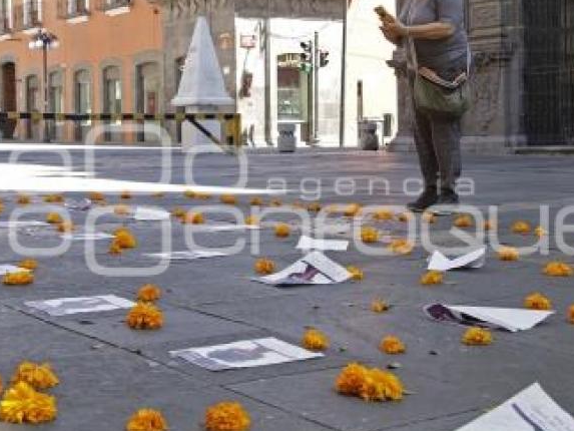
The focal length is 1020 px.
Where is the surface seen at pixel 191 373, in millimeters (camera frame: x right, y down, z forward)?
(-295, 489, 3158)

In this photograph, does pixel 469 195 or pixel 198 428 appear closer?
pixel 198 428

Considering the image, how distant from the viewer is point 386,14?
7018mm

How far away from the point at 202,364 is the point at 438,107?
4.71 metres

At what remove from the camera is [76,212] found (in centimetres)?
885

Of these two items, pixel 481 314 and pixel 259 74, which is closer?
pixel 481 314

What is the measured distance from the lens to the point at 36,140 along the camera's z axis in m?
45.2

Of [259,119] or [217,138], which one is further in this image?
[259,119]

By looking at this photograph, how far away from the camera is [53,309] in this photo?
165 inches

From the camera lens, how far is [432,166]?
26.9 feet

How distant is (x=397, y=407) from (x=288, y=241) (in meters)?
3.87

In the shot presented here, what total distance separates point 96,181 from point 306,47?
2067 centimetres

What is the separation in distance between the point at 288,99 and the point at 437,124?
91.3 feet

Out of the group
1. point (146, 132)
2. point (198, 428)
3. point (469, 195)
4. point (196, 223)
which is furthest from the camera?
point (146, 132)

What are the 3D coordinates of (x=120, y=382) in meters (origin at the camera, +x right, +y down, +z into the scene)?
(-0.50, 0.50, 3.04)

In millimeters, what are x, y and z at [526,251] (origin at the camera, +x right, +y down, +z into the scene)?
(1415, 210, 6006)

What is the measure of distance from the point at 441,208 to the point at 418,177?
5.06 metres

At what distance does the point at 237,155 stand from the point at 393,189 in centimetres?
1227

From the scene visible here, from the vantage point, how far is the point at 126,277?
5.12 metres

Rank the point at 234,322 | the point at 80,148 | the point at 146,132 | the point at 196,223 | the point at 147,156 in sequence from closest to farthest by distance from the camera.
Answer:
the point at 234,322, the point at 196,223, the point at 147,156, the point at 80,148, the point at 146,132

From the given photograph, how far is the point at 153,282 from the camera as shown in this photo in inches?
195

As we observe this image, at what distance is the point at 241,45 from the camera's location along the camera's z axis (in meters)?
33.4

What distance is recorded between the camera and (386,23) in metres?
7.10
